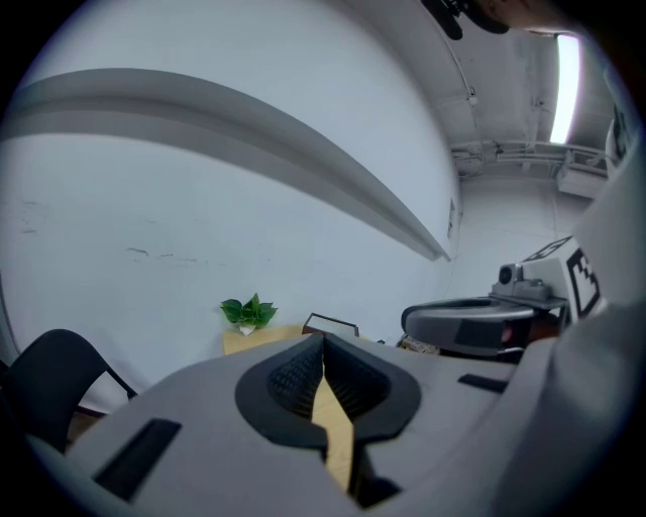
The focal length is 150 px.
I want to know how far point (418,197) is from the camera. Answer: 951mm
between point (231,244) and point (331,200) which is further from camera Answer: Point (331,200)
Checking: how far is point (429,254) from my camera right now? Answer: 1779mm
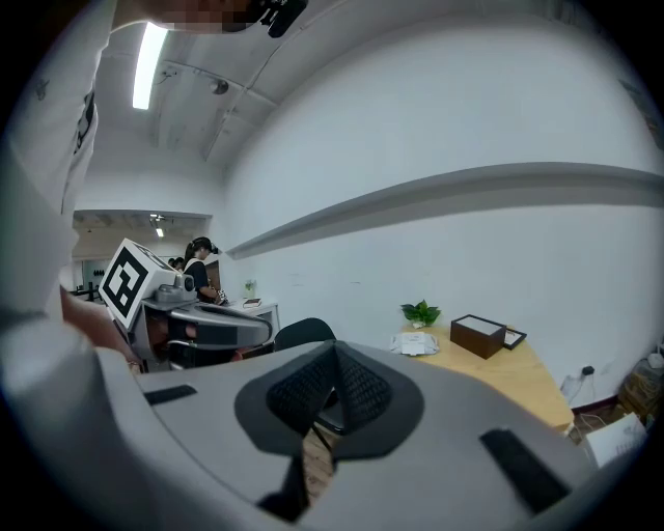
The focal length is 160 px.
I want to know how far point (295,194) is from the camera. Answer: 1161mm
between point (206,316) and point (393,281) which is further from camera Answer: Point (393,281)
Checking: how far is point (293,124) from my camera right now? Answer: 1179mm
